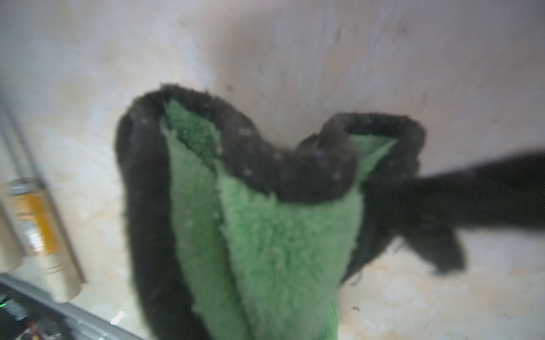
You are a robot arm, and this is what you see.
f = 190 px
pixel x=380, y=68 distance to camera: 7.3cm.
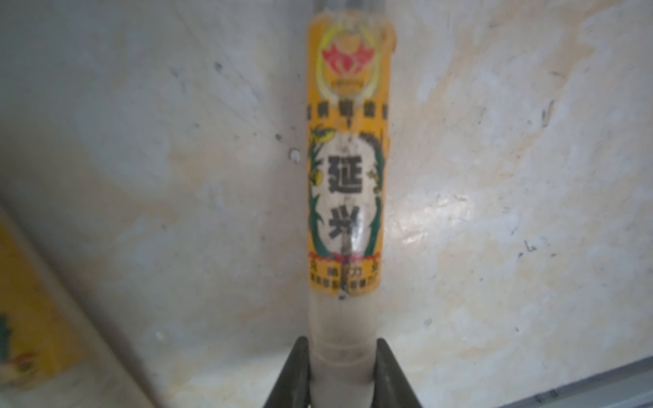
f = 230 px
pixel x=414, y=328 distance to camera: 10.1cm.
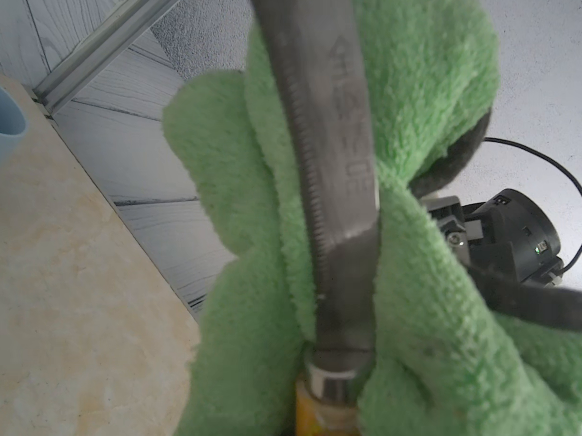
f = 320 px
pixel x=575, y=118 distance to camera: 51.7cm.
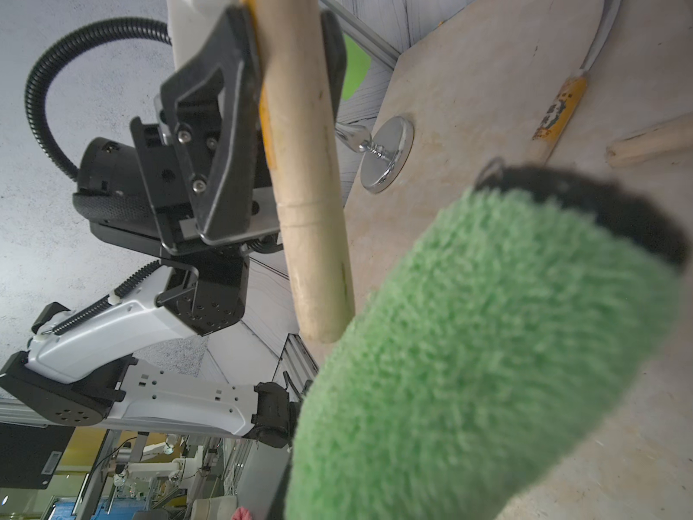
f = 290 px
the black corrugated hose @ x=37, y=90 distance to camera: 16.9cm.
